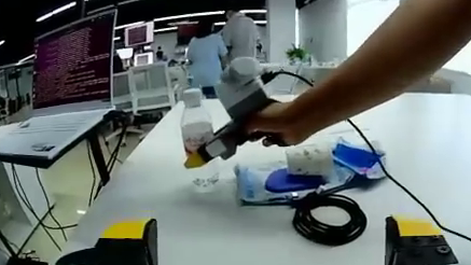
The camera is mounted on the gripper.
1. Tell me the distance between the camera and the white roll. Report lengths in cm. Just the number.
40.8
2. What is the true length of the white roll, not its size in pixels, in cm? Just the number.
8.4
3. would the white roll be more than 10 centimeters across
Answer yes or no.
no
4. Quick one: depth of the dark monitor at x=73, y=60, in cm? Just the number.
42.0
